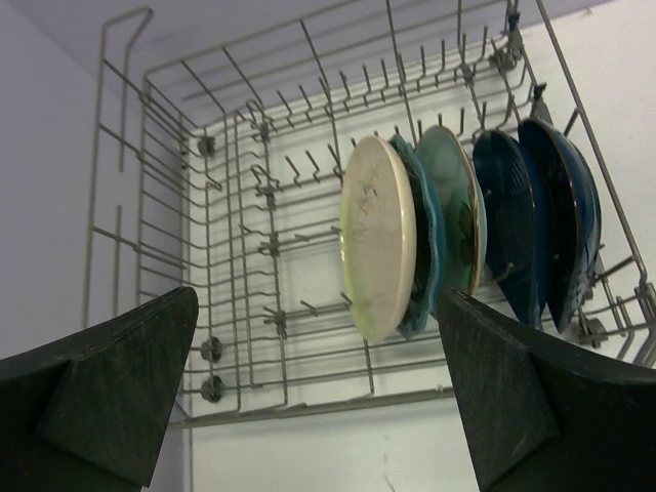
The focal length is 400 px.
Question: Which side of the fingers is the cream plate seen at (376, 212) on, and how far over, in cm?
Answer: Right by 5.0 cm.

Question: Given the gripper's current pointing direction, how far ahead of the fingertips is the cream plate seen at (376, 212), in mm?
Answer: Approx. 193 mm.

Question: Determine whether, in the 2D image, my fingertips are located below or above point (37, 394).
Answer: Above.

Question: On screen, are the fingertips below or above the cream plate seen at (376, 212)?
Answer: Below.

